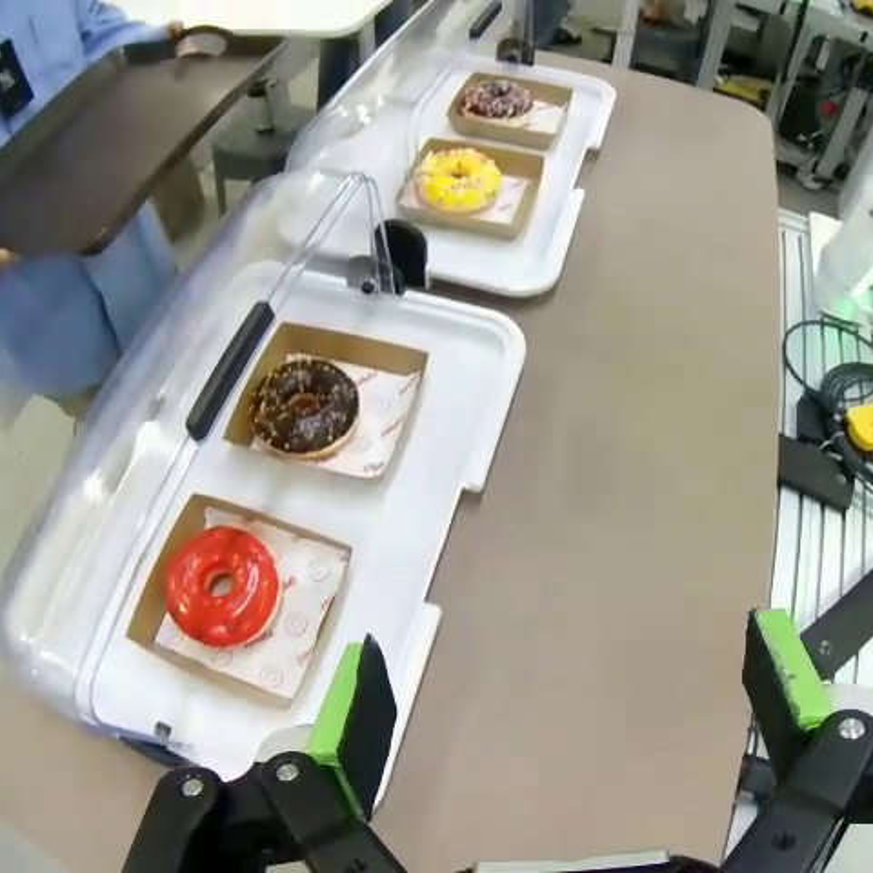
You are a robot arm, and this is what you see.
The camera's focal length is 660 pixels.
From the viewpoint of this photo, the chocolate donut located at (304, 404) is 529 mm away.
The real-world width of the chocolate donut located at (304, 404) is close to 91 mm.
The real-world distance between the chocolate donut located at (304, 404) and the cardboard box located at (539, 131) is approximately 460 mm.
Comparing how far the red donut located at (220, 619) and the cardboard box located at (539, 131) are from the camera, the nearer is the red donut.
